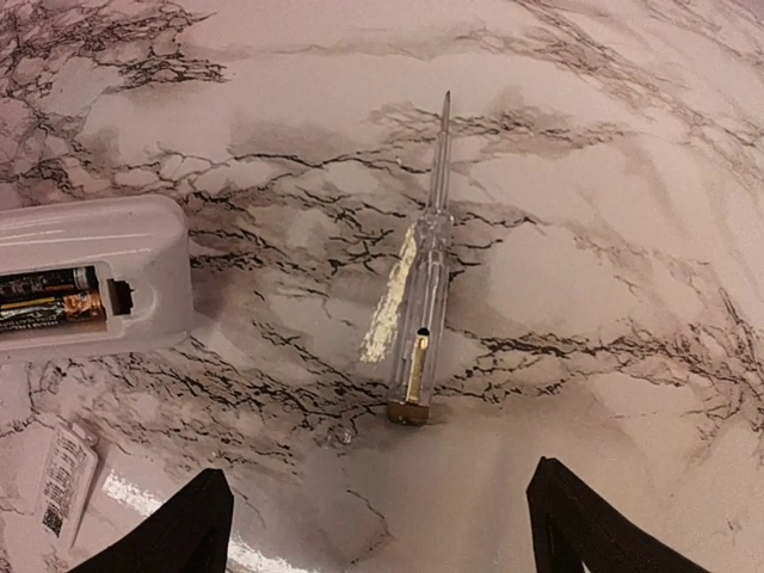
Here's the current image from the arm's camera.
* **the screwdriver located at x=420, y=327 position wrt fingertips:** right by 0.6 inches, up by 0.5 inches and forward by 2.2 inches
* **the small white label offset from gripper (L/R):** left by 4.9 inches
* **up/down move to align with the small white label (tool frame):** down by 1.4 inches
* **distance camera to the small white label:** 4.9 inches
